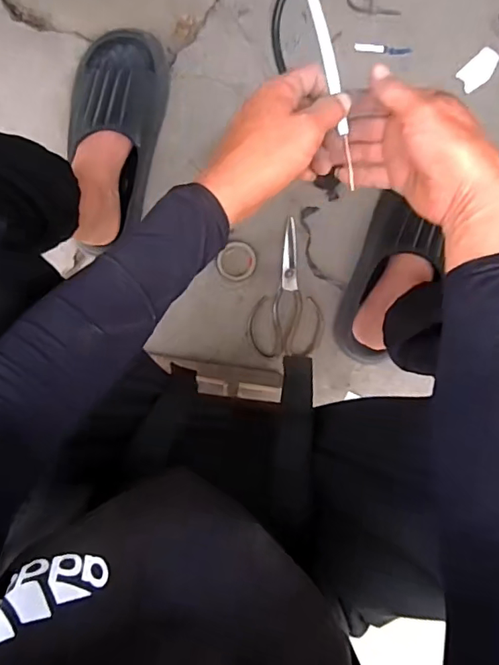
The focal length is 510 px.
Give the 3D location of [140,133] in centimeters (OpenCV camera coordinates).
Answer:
(-13.9, -25.0, 62.1)

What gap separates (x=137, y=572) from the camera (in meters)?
0.267

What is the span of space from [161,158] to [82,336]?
452 mm

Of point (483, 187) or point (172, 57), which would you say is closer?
point (483, 187)

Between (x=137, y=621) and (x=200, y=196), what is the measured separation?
0.260m

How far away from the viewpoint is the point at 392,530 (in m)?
0.482

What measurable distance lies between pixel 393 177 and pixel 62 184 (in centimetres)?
32.5

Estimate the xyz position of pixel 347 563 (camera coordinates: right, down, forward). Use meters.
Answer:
(0.087, 0.212, 0.483)

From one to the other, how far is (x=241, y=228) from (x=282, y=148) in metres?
0.356

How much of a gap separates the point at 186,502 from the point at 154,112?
1.703 feet

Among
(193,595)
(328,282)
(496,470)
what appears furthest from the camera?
(328,282)

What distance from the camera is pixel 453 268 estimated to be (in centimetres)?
38.4

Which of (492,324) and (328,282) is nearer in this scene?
(492,324)

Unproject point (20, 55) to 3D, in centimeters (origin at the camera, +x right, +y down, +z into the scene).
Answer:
(-31.8, -38.3, 66.1)

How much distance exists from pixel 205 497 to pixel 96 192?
0.406 m

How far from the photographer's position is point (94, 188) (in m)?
0.586

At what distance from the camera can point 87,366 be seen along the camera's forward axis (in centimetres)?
32.5

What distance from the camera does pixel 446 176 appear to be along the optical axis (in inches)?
15.02

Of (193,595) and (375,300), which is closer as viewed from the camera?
(193,595)

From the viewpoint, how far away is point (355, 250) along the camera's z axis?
74.7 centimetres

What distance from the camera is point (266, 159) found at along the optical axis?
1.207ft

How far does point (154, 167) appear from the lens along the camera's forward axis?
0.700 metres

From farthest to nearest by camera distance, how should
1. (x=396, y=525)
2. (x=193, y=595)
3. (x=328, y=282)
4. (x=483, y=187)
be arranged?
(x=328, y=282) → (x=396, y=525) → (x=483, y=187) → (x=193, y=595)
